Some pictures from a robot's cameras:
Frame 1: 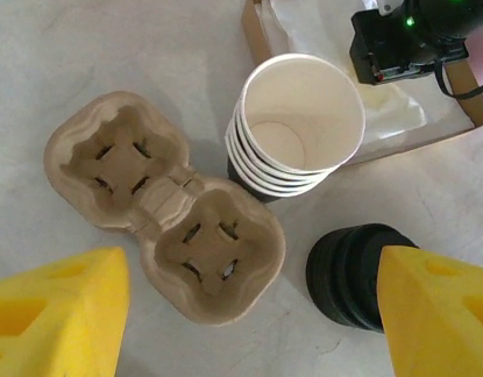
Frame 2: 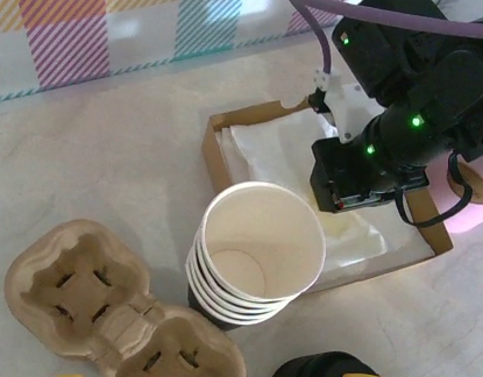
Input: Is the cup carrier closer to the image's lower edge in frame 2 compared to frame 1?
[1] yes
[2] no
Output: [1]
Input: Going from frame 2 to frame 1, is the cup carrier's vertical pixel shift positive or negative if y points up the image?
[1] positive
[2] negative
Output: [1]
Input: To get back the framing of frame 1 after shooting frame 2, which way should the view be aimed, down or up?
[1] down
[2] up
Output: [1]
